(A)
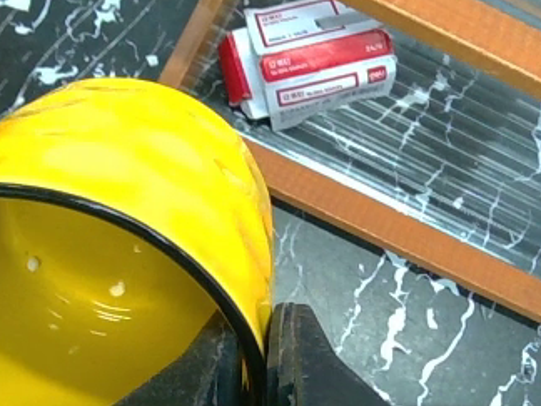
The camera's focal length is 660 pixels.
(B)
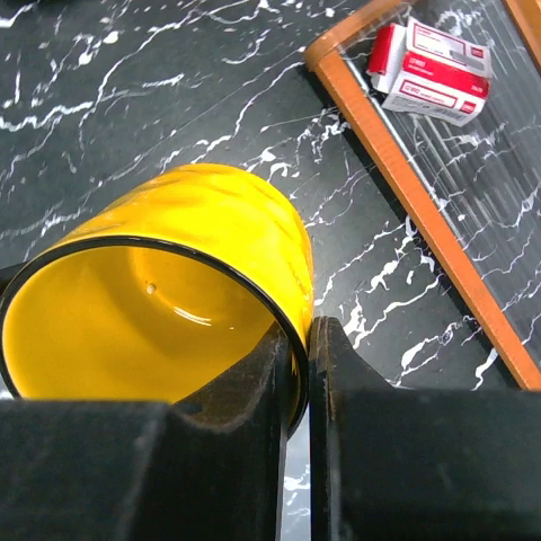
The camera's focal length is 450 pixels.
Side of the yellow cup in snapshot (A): left.
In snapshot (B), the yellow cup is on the left.
